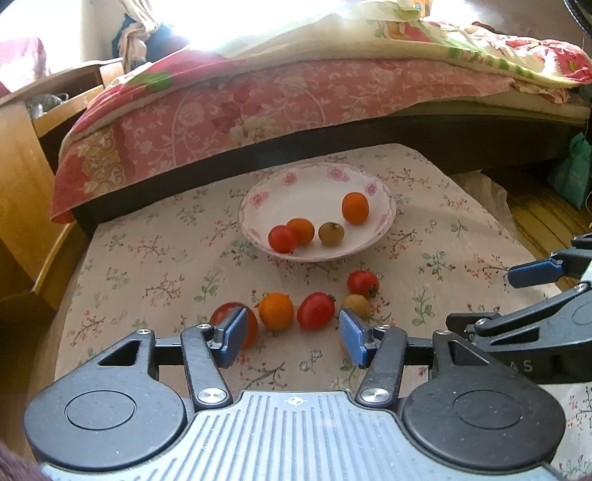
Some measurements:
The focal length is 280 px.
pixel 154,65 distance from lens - 33.6 centimeters
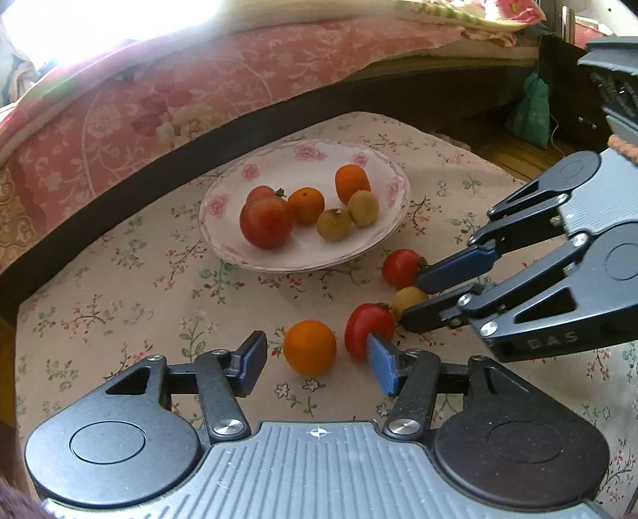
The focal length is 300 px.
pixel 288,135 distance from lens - 38.4 centimeters
